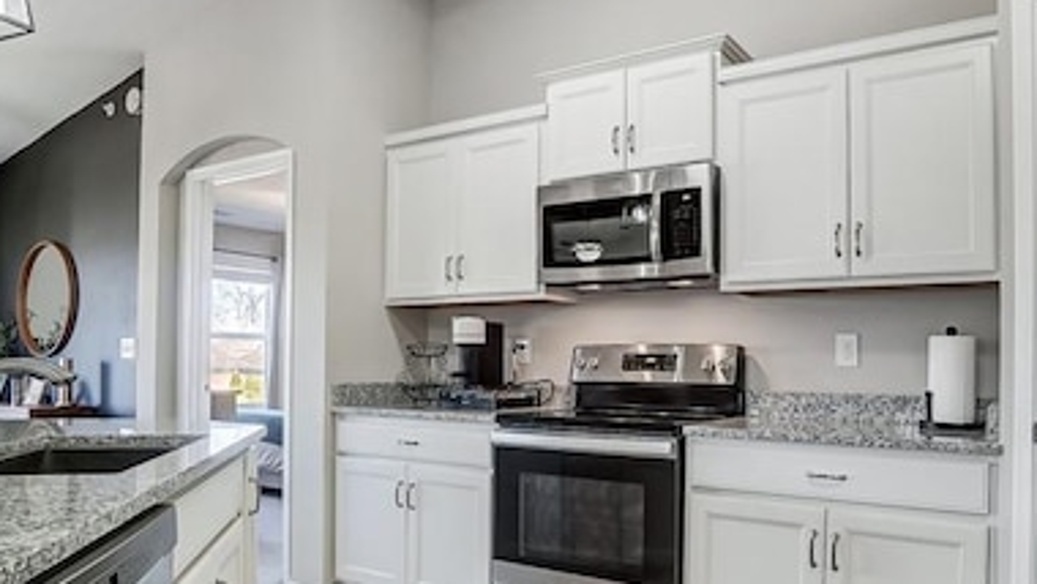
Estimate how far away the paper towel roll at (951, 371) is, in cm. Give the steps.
Opposite edges: (951, 326), (950, 428)
Physical span: about 30.9 cm
Span in the image = sqrt((951 - 950)^2 + (428 - 326)^2) = 102 px
Focal length: about 780 px
Distance = focal length * physical span / span in the image = 780 * 30.9 / 102 = 236.3 cm
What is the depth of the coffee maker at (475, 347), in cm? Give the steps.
Opposite edges: (478, 316), (478, 387)
Physical span: about 32.5 cm
Span in the image = 387 - 316 = 71 px
Distance = focal length * physical span / span in the image = 780 * 32.5 / 71 = 357.0 cm
